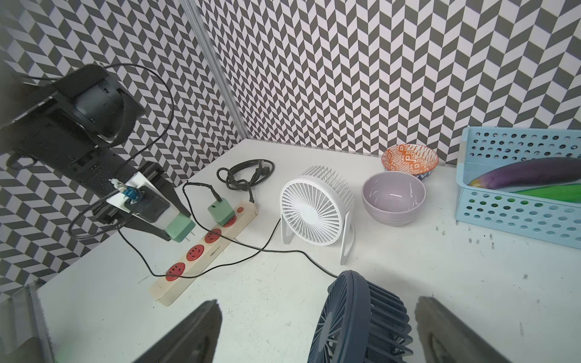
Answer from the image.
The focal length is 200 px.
> Is the white desk fan located at (310, 210) on the gripper's right or left side? Use a full sentence.
To bring the tool in line with the white desk fan located at (310, 210), nudge it right.
> If the hand keeps moving straight where it points, how far until the fingertips are level with the white desk fan located at (310, 210)? Use a full sentence.
The axial distance from the jaws to the white desk fan located at (310, 210) is 224 millimeters.
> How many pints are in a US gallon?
8 pints
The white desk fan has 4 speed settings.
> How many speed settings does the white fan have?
4 speed settings
> You're looking through the wrist camera. How would you move to aim straight at the dark blue desk fan located at (354, 324)? Use a full sentence.
Lining up the fingers on the dark blue desk fan located at (354, 324) means moving them 41 millimeters to the right and 80 millimeters down.
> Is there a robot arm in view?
Yes, on the left.
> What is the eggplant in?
The light blue basket.
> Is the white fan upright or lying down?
The white fan is standing upright.
> remaining TCP advance to the dark blue desk fan located at (354, 324)? Use a full sentence.
Along the gripper's pointing direction, the dark blue desk fan located at (354, 324) lies ahead of the fingertips by 41 millimeters.
